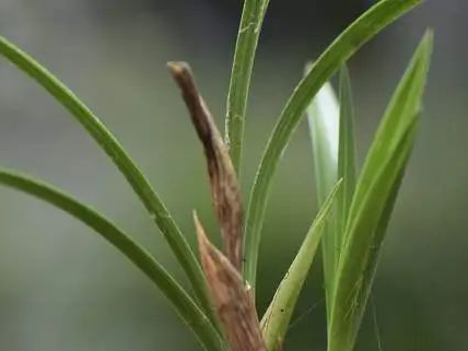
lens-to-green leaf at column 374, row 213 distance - 0.20 meters.
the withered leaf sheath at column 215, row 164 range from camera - 0.21 meters.
